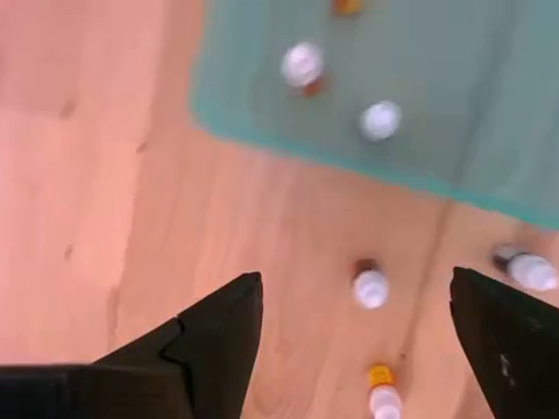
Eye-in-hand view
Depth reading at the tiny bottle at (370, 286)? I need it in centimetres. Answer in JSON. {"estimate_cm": 22.0}
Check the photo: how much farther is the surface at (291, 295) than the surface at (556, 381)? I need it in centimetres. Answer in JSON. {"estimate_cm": 18.2}
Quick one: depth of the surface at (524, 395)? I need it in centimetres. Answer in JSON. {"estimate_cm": 6.8}
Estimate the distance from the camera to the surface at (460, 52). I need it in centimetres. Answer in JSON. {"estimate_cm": 21.5}
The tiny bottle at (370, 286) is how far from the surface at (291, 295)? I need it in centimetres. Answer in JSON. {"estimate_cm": 5.2}
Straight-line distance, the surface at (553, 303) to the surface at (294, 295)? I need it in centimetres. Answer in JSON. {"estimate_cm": 16.4}
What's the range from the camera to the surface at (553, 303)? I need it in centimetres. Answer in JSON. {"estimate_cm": 21.8}
